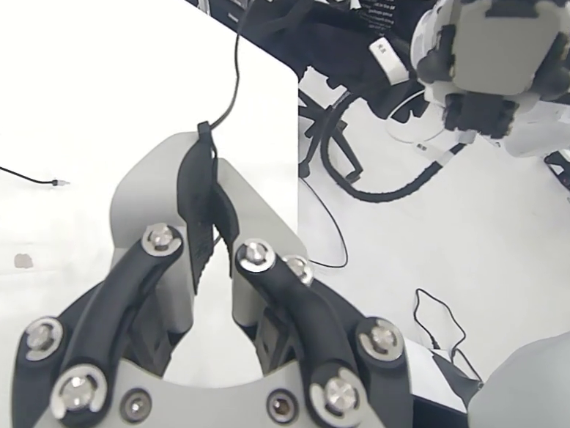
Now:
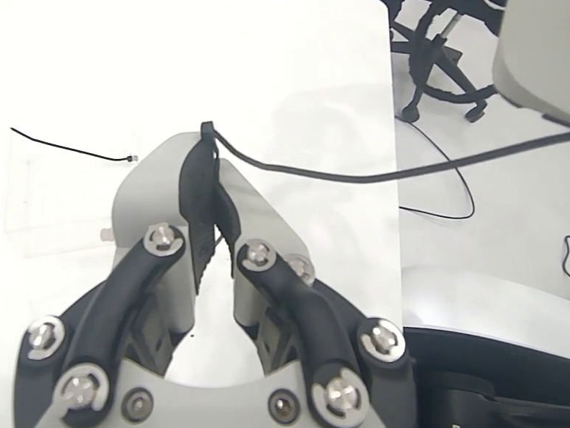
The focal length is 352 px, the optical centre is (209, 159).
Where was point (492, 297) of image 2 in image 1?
hidden
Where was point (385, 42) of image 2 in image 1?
[294, 105]
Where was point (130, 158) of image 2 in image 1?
[55, 182]
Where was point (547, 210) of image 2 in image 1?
[404, 265]
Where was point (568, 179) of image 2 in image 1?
[421, 240]
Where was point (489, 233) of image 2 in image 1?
[357, 281]
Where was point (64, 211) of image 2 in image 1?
out of view
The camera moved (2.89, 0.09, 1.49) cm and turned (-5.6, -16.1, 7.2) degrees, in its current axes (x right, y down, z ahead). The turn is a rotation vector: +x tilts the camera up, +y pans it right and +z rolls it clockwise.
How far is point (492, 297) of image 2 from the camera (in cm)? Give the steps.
In image 1: hidden, so can't triangulate
Estimated depth ≈ 60.1 cm
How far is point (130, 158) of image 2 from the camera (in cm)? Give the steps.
In image 1: (55, 182)
Lens distortion: small
With the camera's turn undone = (55, 182) rotated by (5.6, 16.1, -7.2) degrees = (164, 159)
Shift in x = 164 - 130 = 34 px
Pixels from centre = 164 - 209 = -45 px
Depth = (focal length * move right - pixels from centre * move ahead) / shift = (352 * 2.89 - (-45) * 1.49) / 34 = (1017.28 - (-67.05)) / 34 = 1084.33 / 34 = 31.9 cm
